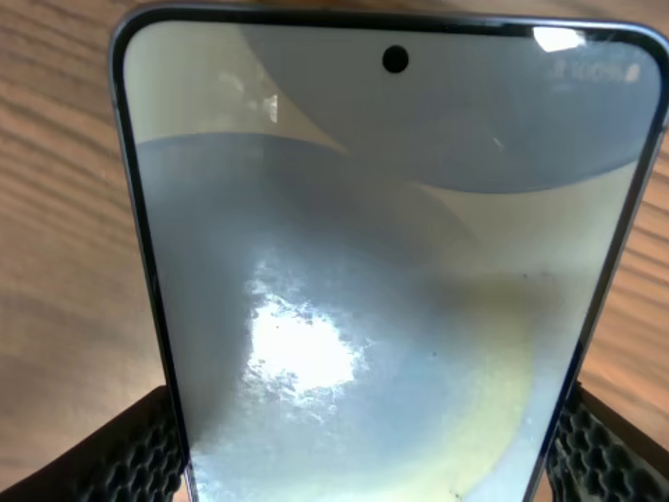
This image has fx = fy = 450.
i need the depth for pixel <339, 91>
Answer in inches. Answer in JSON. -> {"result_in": 2.3}
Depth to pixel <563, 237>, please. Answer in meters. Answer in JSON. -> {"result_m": 0.067}
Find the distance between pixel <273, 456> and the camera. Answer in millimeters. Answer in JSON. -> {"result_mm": 92}
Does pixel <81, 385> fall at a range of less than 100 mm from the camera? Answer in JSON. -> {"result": false}
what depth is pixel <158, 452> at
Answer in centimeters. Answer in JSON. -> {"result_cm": 8.7}
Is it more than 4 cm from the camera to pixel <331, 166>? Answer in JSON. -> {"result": true}
